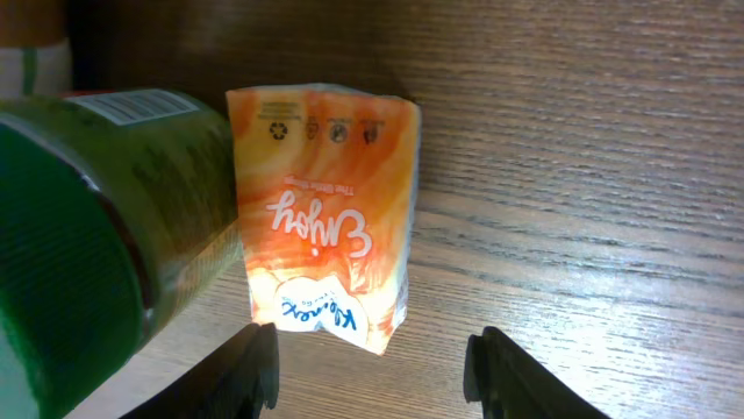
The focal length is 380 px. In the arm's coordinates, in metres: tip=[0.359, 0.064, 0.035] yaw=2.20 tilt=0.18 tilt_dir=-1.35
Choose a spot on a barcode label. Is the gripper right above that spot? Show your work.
Barcode label: at (135, 106)
Where the gripper would land: (376, 314)
Error right in the image ≈ -0.064 m
Error up in the image ≈ 0.056 m
Image right, in the arm's axes = (cos(yaw), sin(yaw)) = (cos(2.20), sin(2.20)) = (-0.589, 0.808)
Image up, in the arm's axes = (-sin(yaw), cos(yaw)) = (-0.808, -0.589)
Move = error right * image right + error up * image up = -0.064 * (-0.589, 0.808) + 0.056 * (-0.808, -0.589) = (-0.008, -0.085) m
Goal = tip + move = (0.359, 0.064) + (-0.008, -0.085) = (0.351, -0.021) m
Distance to move = sqrt((-0.008)^2 + (-0.085)^2) = 0.085 m
Lined up (within 0.02 m)? 0.085 >= 0.02, so no
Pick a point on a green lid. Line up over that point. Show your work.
Green lid: at (71, 300)
Where the gripper would land: (376, 314)
Error right in the image ≈ -0.046 m
Error up in the image ≈ 0.029 m
Image right, in the arm's axes = (cos(yaw), sin(yaw)) = (cos(2.20), sin(2.20)) = (-0.589, 0.808)
Image up, in the arm's axes = (-sin(yaw), cos(yaw)) = (-0.808, -0.589)
Move = error right * image right + error up * image up = -0.046 * (-0.589, 0.808) + 0.029 * (-0.808, -0.589) = (0.004, -0.054) m
Goal = tip + move = (0.359, 0.064) + (0.004, -0.054) = (0.363, 0.010) m
Distance to move = sqrt(0.004^2 + (-0.054)^2) = 0.054 m
Lined up before the move (within 0.02 m)? 0.054 >= 0.02, so no
